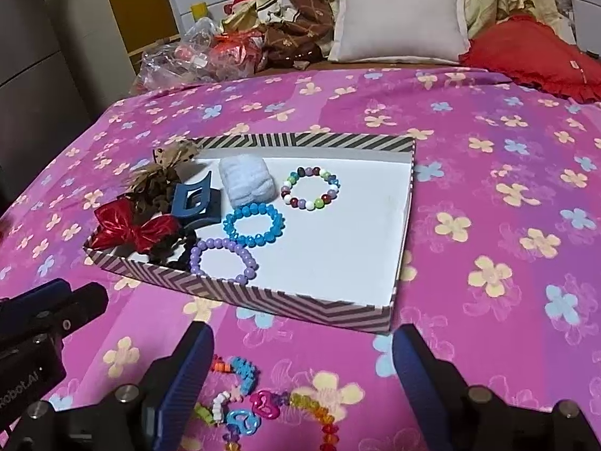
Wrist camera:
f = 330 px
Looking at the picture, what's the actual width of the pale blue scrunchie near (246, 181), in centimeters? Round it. roughly 6 cm
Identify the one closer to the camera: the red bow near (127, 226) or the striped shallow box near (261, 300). The nearer one is the striped shallow box.
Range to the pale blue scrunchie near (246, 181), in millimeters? Roughly 341 mm.
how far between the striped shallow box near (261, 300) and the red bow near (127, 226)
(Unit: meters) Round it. I'd say 0.20 m.
